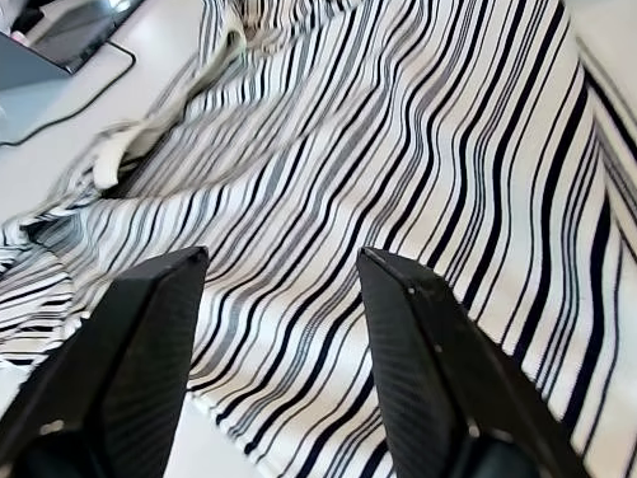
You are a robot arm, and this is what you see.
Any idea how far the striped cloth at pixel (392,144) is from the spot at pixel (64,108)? Straight line: 44.9 centimetres.
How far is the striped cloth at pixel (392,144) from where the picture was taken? Depth: 21.1 centimetres.
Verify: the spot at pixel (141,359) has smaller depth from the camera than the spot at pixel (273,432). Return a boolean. true
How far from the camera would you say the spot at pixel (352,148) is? I'd say 22.3 centimetres.
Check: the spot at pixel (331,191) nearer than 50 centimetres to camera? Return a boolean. true
